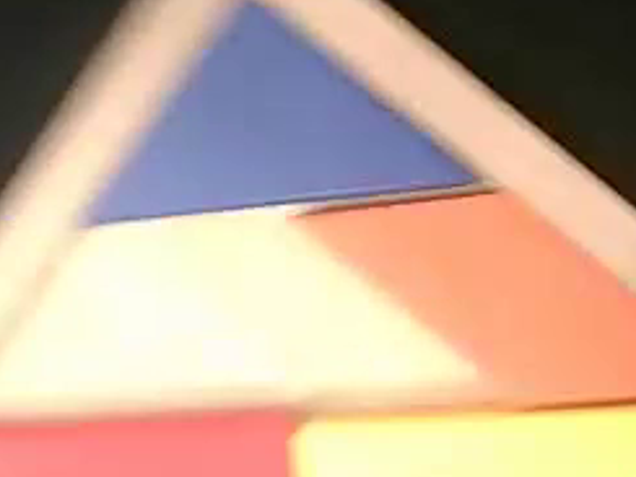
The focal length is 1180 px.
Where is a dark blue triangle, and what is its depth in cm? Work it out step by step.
Pixel: (258, 123)
Endpoints: (262, 4), (282, 203)
Size in pixels = √((282 − 262)² + (203 − 4)²) = 200 px
Physical size ≈ 3.5 cm
Depth = focal length × physical size / size in pixels = 1180 × 3.5 / 200 = 20.6 cm
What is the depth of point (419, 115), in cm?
20.8
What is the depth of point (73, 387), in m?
0.229
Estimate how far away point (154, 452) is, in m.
0.229
